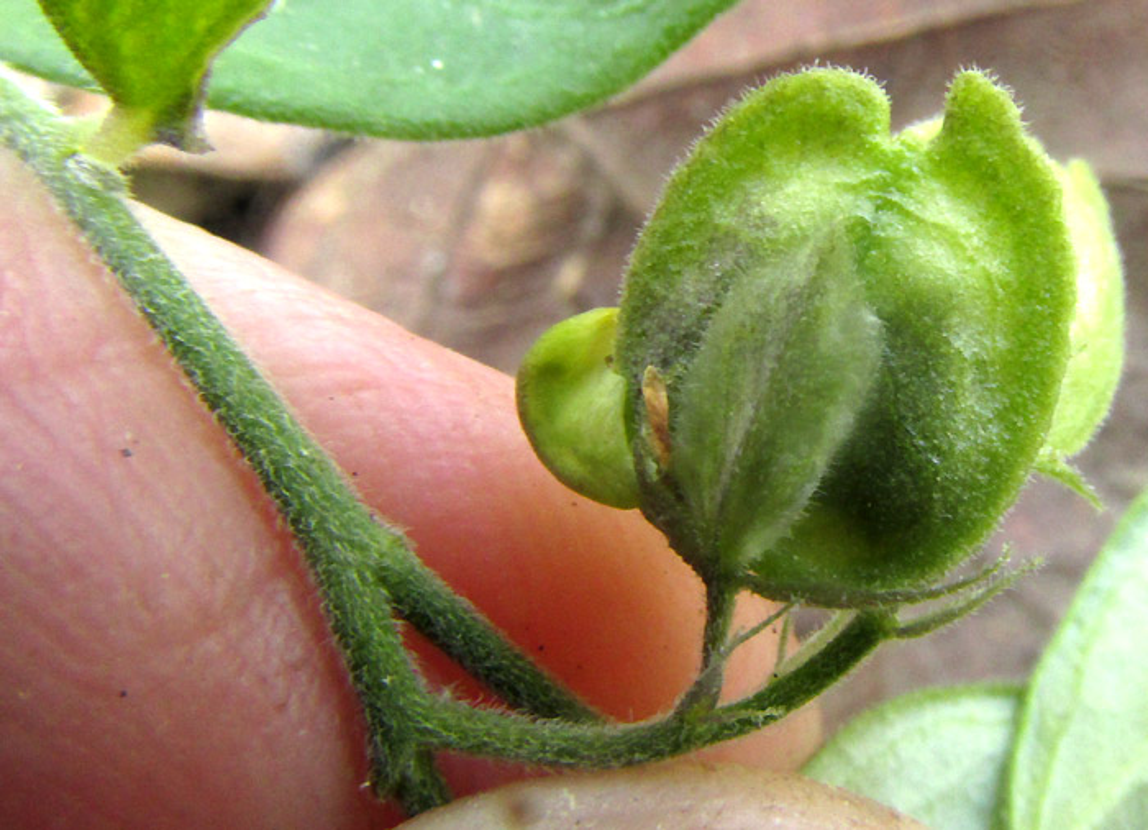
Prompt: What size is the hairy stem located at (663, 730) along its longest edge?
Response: 0.015 metres

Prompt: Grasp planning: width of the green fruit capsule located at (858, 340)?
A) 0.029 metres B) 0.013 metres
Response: B)

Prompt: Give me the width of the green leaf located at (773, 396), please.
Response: 0.005 metres

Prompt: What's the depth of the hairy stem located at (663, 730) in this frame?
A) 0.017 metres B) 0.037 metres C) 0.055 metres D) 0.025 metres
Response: C)

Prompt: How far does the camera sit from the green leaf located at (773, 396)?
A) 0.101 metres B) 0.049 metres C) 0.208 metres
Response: B)

